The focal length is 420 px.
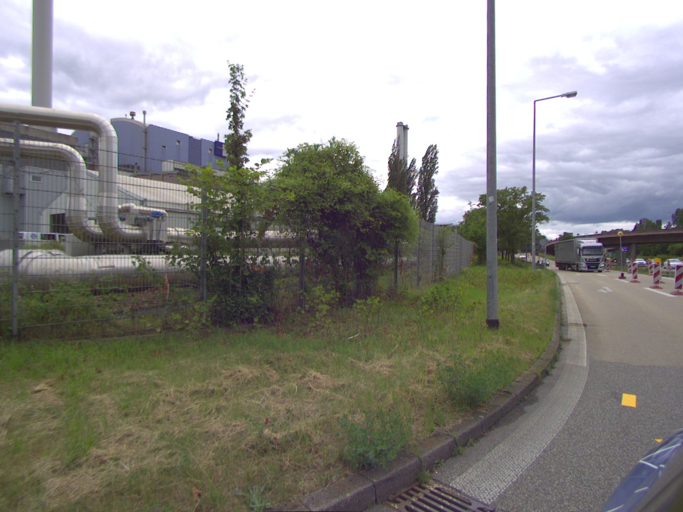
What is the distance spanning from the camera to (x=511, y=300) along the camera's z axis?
13.8m

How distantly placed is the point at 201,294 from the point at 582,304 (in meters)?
12.8

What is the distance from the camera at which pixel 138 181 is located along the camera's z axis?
226 inches

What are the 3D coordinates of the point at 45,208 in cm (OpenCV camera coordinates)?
(-363, -56, 495)

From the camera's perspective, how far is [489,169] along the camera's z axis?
7.87 m

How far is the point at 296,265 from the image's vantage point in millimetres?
8517

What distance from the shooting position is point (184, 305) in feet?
21.1

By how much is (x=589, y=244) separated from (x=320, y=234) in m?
51.4

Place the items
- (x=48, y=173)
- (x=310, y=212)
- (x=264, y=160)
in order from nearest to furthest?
(x=48, y=173) < (x=264, y=160) < (x=310, y=212)

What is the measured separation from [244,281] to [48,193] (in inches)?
128

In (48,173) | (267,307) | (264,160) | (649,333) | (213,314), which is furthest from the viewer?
(649,333)

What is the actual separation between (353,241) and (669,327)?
280 inches

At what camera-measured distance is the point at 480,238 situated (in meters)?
44.9

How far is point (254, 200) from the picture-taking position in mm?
6656

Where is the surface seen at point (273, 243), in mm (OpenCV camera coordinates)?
(-1325, -225, 8133)

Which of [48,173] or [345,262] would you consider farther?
[345,262]

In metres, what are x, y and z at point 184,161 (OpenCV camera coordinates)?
(-2.40, -1.38, 6.28)

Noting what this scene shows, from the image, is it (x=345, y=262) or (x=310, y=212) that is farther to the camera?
(x=345, y=262)

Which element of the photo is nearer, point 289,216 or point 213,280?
point 213,280

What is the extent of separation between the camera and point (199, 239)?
21.9ft

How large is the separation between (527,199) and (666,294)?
4050 cm

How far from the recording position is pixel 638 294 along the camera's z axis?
18.2 meters

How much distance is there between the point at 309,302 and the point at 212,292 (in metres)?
1.73
